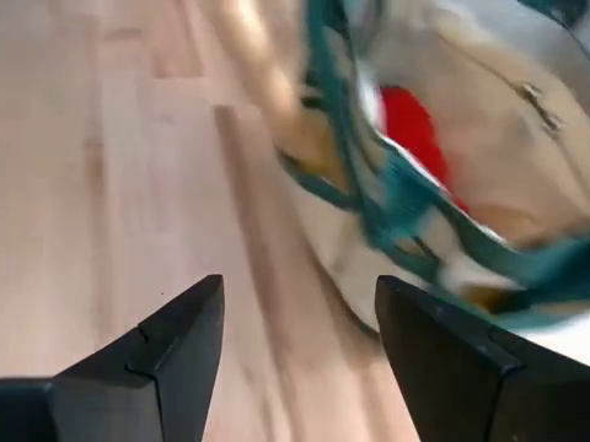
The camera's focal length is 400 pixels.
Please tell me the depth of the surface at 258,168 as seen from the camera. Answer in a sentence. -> Looking through the camera, the surface at 258,168 is about 30.6 centimeters away.
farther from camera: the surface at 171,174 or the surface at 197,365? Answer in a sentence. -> Of the surface at 171,174 and the surface at 197,365, the more remote from the camera is the surface at 171,174.
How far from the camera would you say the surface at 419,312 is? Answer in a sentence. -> From the lens, the surface at 419,312 is about 8.3 centimeters away.
